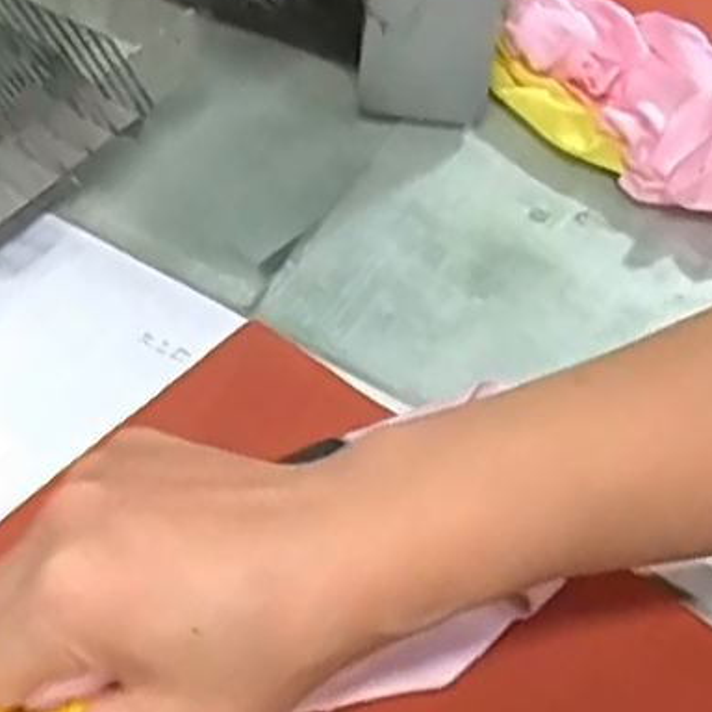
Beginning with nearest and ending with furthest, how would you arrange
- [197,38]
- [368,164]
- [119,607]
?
[119,607] → [368,164] → [197,38]

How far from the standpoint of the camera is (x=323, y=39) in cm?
53.5

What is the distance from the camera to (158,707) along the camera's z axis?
26.8 centimetres

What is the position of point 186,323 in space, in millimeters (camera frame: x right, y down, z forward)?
(-58, -11, 407)

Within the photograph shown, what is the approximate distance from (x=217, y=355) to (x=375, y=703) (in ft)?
0.44

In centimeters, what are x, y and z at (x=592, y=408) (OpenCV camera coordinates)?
(5.8, 1.3, 28.8)

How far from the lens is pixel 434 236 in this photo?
457mm

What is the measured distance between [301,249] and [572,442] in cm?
18.8

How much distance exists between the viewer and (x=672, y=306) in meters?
0.44

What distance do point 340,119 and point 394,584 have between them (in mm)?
273

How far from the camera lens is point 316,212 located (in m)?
0.46

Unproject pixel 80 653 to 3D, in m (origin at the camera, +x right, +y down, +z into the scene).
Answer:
(-0.059, 0.063, 0.257)

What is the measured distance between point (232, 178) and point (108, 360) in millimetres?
112

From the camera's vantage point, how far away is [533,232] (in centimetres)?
46.0

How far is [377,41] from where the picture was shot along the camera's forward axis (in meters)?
0.46

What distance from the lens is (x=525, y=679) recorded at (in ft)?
1.05

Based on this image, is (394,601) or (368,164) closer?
(394,601)

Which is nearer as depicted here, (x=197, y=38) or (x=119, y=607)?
(x=119, y=607)

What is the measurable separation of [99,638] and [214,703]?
2.9 cm

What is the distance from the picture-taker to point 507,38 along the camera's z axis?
1.630 ft

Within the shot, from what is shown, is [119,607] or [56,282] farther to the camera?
[56,282]

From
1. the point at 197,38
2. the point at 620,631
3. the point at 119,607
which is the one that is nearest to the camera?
the point at 119,607

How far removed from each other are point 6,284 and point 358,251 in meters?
0.13
